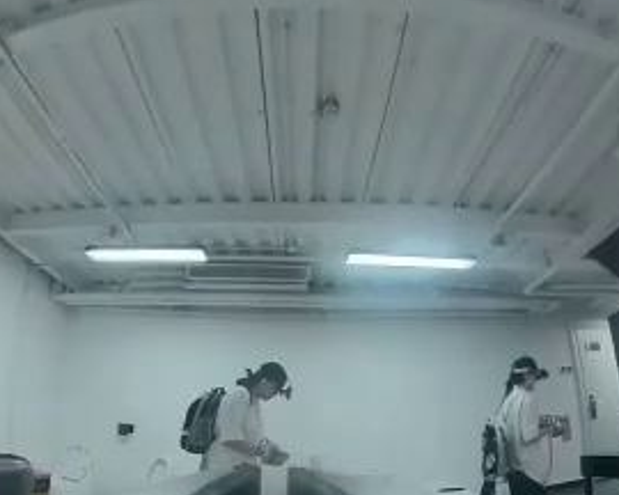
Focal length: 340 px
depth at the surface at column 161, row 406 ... 340.1 cm
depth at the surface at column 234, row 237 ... 332.4 cm
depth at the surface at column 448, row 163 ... 245.2 cm
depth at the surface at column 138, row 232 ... 309.8 cm
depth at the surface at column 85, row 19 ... 127.6 cm
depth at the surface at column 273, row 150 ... 235.3 cm
